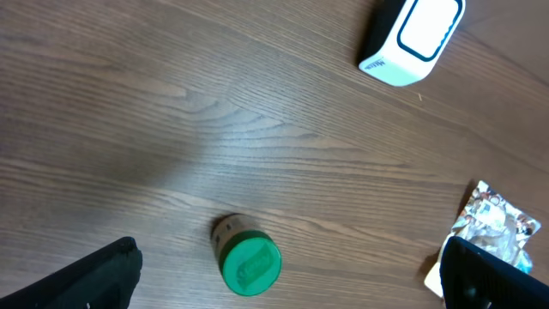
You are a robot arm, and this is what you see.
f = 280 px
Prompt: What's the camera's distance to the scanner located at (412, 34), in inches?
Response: 13.9 inches

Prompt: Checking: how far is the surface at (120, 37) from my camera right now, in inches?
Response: 12.0 inches

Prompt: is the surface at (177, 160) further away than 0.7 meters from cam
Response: no

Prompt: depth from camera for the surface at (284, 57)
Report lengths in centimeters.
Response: 37.2 centimeters

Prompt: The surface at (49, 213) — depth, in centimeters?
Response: 29.6 centimeters

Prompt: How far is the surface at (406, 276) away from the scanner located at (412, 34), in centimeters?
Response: 39.9 centimeters

